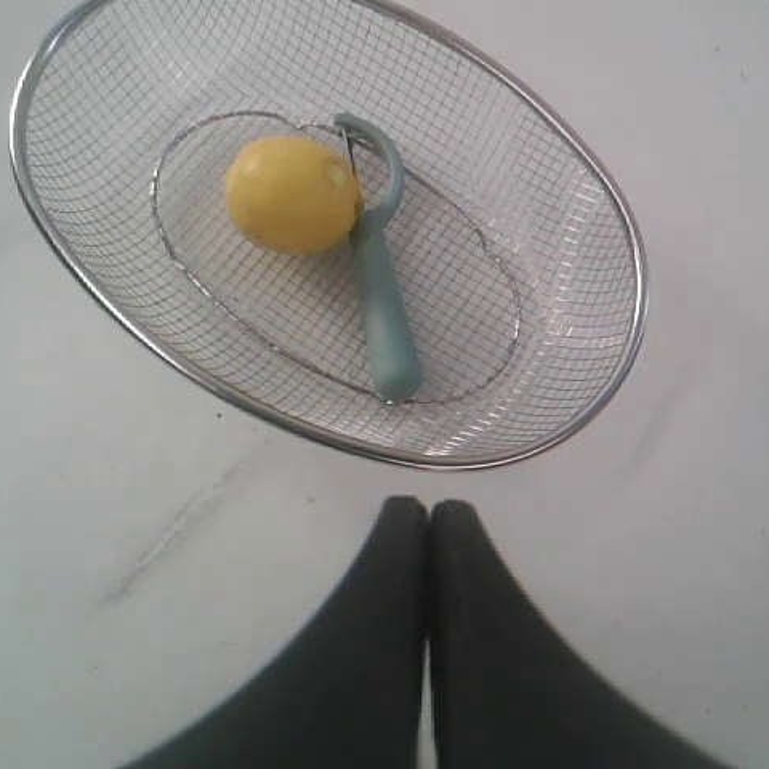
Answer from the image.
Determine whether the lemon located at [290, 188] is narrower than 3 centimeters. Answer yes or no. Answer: No
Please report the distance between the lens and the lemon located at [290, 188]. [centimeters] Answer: 36.0 centimeters or so.
